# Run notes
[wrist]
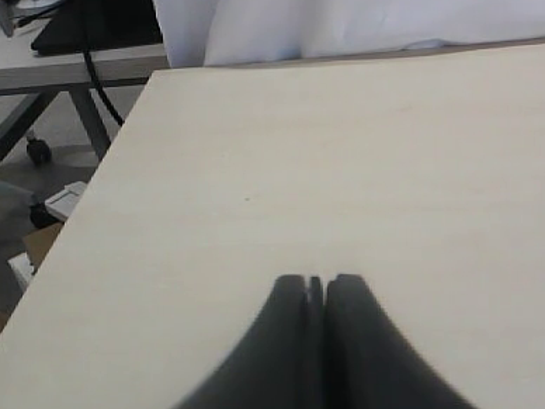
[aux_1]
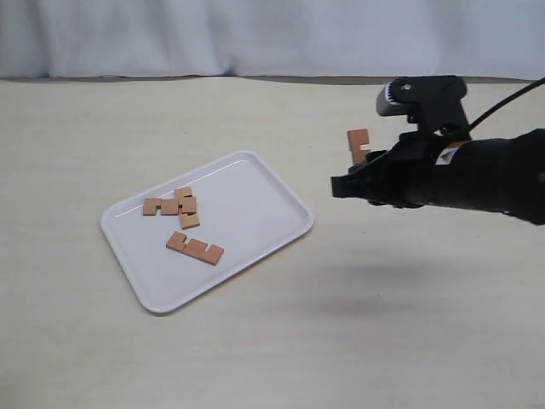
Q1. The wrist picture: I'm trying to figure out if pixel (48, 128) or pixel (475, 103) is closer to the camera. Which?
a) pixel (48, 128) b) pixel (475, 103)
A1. b

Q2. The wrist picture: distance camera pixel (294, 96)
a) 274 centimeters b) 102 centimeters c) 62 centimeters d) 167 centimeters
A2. c

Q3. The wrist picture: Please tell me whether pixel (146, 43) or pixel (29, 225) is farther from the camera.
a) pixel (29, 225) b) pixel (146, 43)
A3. a

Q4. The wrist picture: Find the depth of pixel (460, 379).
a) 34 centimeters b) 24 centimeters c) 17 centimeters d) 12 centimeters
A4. a

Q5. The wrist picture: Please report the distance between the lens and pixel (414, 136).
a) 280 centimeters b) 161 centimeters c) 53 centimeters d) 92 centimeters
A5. c

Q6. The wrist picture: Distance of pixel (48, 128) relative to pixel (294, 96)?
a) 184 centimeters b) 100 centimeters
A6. a

